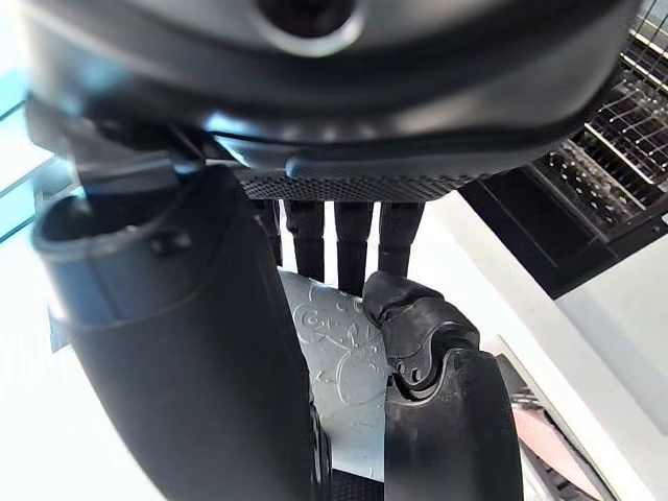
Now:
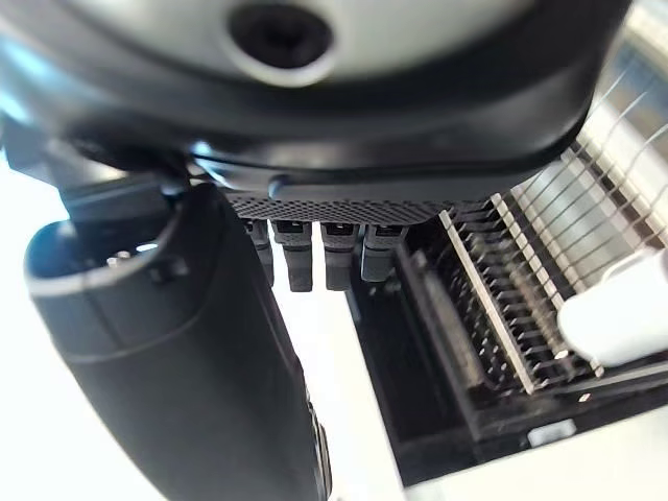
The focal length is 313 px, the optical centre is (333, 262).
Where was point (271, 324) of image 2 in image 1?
on the gripper
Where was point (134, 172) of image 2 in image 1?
moved
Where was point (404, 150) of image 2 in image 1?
moved
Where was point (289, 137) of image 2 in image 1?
moved
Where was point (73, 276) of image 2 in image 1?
moved
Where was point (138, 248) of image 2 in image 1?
moved
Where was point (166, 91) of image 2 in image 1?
moved
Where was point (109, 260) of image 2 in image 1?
moved
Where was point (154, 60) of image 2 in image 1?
moved
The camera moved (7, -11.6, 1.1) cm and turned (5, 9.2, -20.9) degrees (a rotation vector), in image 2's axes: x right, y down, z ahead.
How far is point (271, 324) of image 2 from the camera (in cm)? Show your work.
Match in image 1: it moves with the camera, so can't triangulate
Depth ≈ 6.9 cm
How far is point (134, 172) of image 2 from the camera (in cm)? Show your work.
Match in image 1: it moved, so can't triangulate
Depth ≈ 5.0 cm
